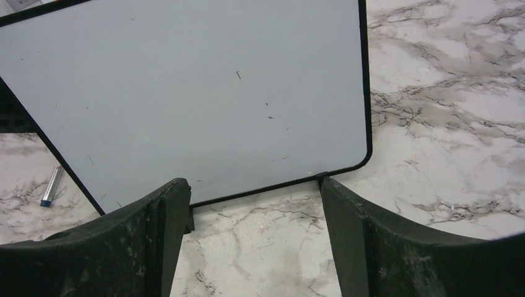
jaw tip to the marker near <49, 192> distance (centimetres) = 34.6
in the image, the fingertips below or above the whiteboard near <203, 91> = below
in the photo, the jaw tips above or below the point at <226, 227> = above
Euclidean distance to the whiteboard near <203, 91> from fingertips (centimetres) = 11.6
